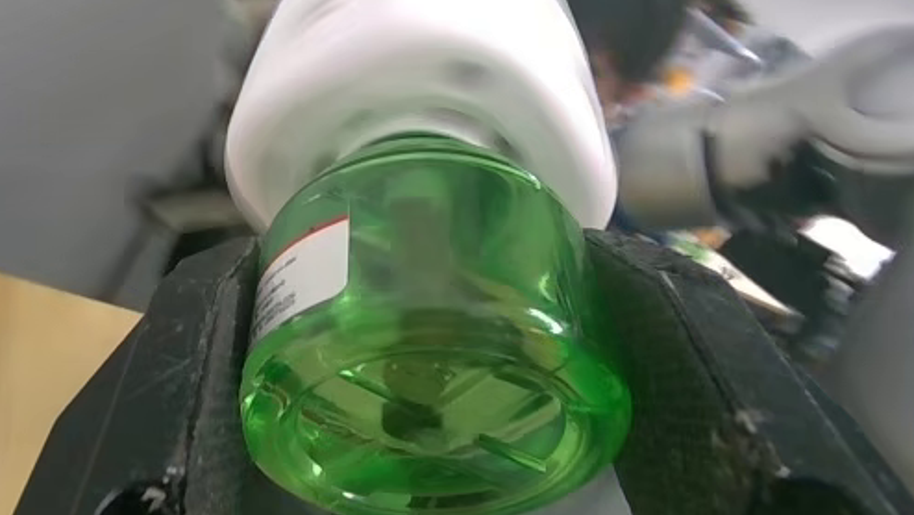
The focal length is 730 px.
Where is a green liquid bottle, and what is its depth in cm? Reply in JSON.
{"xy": [415, 306], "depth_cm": 7.0}
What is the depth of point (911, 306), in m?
0.229
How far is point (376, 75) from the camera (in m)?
0.099
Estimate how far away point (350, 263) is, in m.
0.075
